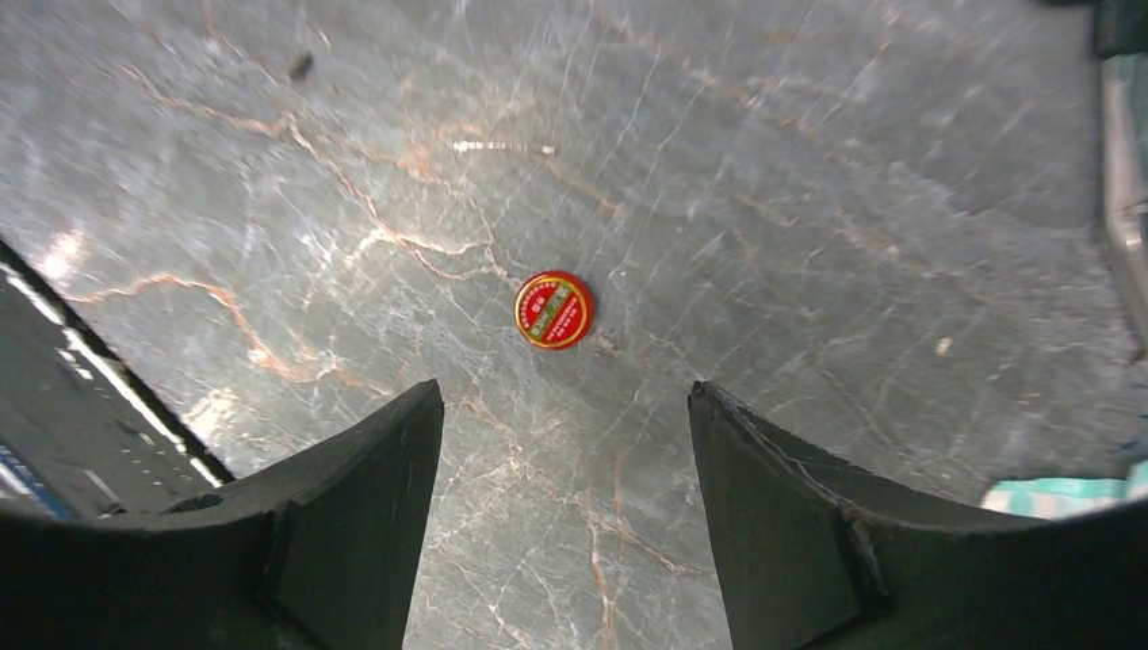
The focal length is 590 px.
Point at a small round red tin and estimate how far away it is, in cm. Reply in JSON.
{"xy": [555, 304], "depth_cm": 18.9}
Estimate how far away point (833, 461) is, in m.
0.094
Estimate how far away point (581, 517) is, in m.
0.211
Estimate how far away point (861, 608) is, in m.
0.062
